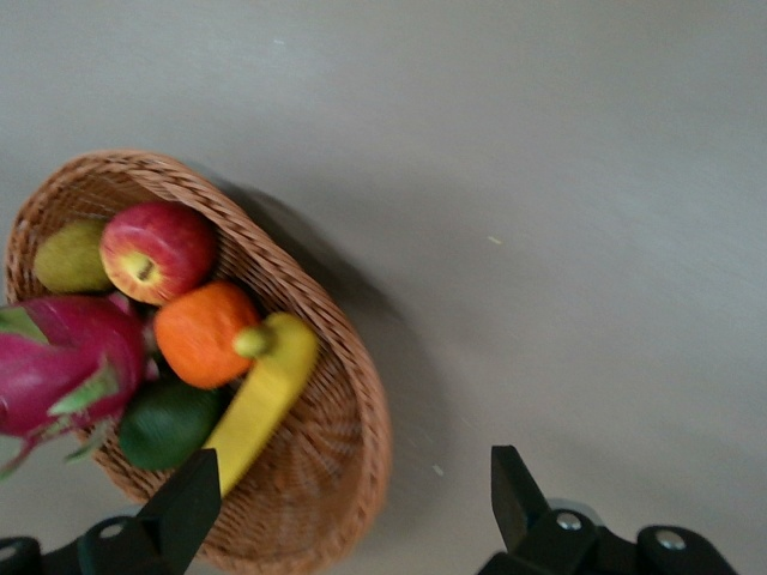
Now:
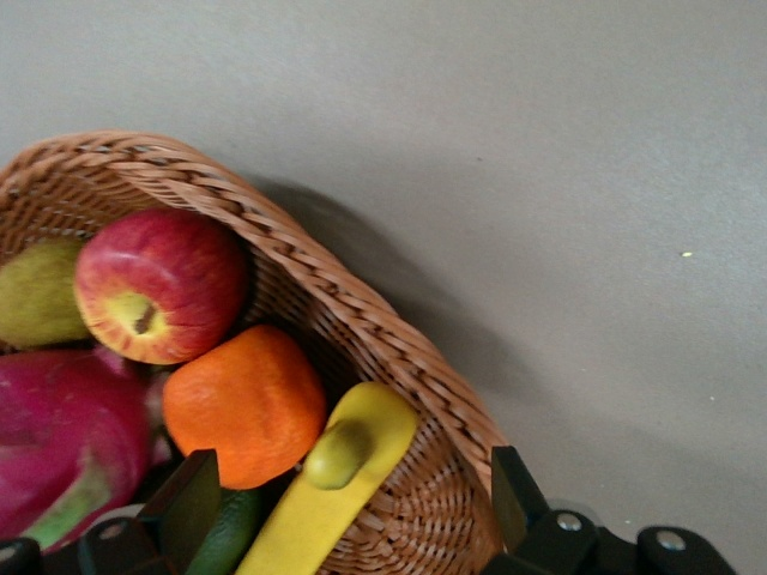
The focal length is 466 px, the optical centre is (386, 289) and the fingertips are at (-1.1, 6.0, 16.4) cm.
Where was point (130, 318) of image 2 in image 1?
[136, 270]
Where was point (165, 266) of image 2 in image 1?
[161, 237]
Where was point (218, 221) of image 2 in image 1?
[195, 209]
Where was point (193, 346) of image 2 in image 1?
[176, 290]
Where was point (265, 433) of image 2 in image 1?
[219, 346]
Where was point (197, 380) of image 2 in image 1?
[177, 310]
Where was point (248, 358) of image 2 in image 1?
[212, 298]
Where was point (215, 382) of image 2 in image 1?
[189, 312]
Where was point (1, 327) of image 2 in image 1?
[47, 277]
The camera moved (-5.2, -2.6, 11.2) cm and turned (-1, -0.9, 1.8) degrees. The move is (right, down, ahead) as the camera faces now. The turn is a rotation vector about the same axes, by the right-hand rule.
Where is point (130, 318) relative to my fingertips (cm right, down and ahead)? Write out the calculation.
Same point in image 1: (136, 270)
Lens distortion: small
Corrected for the turn = (136, 270) rotated by (1, 0.9, -1.8) degrees = (145, 270)
Parallax in y = 270 - 318 = -48 px
Pixels from centre = 270 - 289 = -19 px
Depth = (focal length * move down - pixels from centre * move ahead) / parallax = (466 * (-2.6) - (-19) * 11.2) / (-48) = (-1211.6 - (-212.8)) / (-48) = -998.8 / (-48) = 20.8 cm
Right of the camera ≈ -11.6 cm
Down from the camera ≈ 1.3 cm
Offset = (right, down, depth) - fingertips = (-11.6, 1.3, 20.8) - (-1.1, 6.0, 16.4) = (-10.5, -4.7, 4.4) cm
Between the fingers? no
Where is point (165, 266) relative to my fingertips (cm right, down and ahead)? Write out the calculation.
Same point in image 1: (161, 237)
Lens distortion: small
Corrected for the turn = (161, 237) rotated by (1, 0.9, -1.8) degrees = (168, 236)
Parallax in y = 236 - 266 = -30 px
Pixels from centre = 236 - 289 = -53 px
Depth = (focal length * move down - pixels from centre * move ahead) / parallax = (466 * (-2.6) - (-53) * 11.2) / (-30) = (-1211.6 - (-593.6)) / (-30) = -618 / (-30) = 20.6 cm
Right of the camera = (x - centre x) * depth / focal length = (165 - 386) * 20.6 / 466 = -9.8 cm
Down from the camera = (y - centre y) * depth / focal length = (266 - 289) * 20.6 / 466 = -1.0 cm
Offset = (right, down, depth) - fingertips = (-9.8, -1.0, 20.6) - (-1.1, 6.0, 16.4) = (-8.7, -7.0, 4.2) cm
Between the fingers? no
